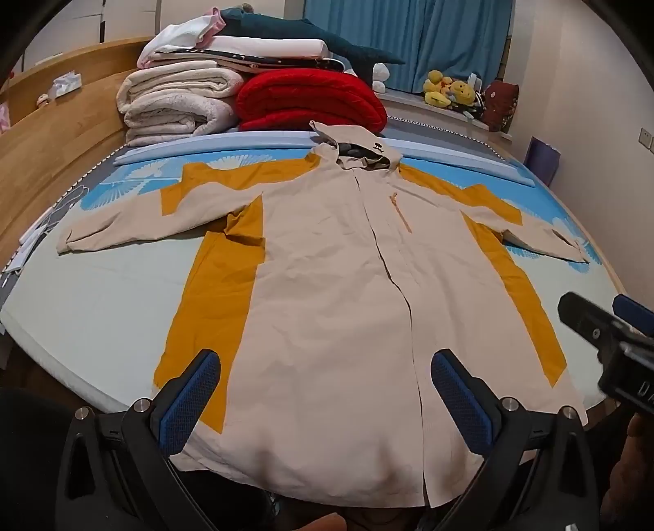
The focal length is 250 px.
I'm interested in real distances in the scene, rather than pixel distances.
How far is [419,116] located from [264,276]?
4.574 feet

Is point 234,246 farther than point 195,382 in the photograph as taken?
Yes

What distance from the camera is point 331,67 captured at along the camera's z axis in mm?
739

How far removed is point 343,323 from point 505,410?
250mm

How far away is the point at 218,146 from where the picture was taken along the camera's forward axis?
0.705 meters

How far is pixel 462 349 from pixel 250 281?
1.002 ft

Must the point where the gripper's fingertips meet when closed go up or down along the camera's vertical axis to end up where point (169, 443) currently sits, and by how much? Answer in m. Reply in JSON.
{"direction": "down", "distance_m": 0.018}

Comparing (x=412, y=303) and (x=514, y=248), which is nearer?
(x=412, y=303)

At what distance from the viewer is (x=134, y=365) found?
23.8 cm

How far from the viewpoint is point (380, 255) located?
39.8 cm

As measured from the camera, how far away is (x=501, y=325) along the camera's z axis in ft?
1.052

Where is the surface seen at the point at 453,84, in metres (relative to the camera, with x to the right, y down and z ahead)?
(0.786, -1.195, 1.063)

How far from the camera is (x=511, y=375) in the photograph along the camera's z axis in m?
0.263

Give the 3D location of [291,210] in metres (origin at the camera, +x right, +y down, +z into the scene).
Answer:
(-0.067, -0.126, 0.463)

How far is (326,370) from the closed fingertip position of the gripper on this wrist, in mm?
150

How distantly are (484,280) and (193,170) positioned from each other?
0.636m

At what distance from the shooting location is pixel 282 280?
34.6cm

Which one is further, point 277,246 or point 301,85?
point 301,85

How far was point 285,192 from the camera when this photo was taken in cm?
49.7

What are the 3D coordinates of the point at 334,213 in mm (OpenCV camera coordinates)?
(17, -122, 469)

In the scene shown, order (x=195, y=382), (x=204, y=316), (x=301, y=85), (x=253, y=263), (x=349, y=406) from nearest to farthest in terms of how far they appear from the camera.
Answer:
(x=195, y=382) < (x=349, y=406) < (x=204, y=316) < (x=253, y=263) < (x=301, y=85)

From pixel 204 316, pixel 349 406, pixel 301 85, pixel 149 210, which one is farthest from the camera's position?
pixel 301 85

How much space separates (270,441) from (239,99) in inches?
39.26

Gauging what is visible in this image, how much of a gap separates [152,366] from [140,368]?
0.020m

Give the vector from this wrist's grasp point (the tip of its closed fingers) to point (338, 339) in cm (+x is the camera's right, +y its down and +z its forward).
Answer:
(1.5, 3.9, 16.0)

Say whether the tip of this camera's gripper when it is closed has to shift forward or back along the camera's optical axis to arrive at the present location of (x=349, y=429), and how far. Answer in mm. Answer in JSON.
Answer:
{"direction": "forward", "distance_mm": 89}

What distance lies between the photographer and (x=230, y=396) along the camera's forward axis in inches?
9.09
